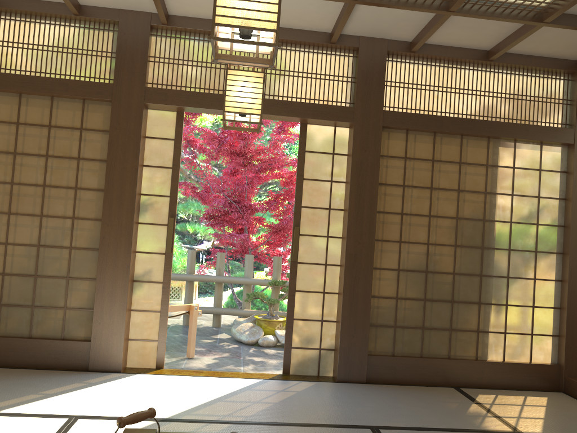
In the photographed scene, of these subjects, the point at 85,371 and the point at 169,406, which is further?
the point at 85,371

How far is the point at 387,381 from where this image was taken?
4.33 metres

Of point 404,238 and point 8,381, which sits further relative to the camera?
point 404,238

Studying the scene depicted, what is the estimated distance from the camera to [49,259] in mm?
4133

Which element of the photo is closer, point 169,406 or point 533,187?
point 169,406

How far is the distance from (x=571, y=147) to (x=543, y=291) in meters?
1.34

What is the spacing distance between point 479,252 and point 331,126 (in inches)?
68.8

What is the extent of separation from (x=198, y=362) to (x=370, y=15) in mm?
3557

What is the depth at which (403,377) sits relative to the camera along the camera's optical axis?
4.35 metres

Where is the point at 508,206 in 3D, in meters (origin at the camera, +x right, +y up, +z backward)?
(2.00, 0.09, -4.55)

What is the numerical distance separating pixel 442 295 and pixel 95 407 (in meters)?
2.94

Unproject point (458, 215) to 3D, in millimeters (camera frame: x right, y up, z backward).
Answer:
(1535, 13, -4499)

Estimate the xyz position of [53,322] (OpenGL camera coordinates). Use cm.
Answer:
(-194, -88, -412)

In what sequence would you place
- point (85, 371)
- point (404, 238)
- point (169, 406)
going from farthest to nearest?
point (404, 238) > point (85, 371) > point (169, 406)

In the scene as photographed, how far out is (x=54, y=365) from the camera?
4.06 m

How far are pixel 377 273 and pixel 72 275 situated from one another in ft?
8.49

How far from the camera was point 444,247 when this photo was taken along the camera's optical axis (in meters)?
4.47

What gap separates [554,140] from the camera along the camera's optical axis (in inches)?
178

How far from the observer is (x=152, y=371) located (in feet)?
13.7

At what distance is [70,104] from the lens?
4195mm

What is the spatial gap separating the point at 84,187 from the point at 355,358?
106 inches

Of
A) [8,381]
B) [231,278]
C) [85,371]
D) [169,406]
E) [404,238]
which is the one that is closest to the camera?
[169,406]

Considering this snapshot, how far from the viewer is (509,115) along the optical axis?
4.58 m
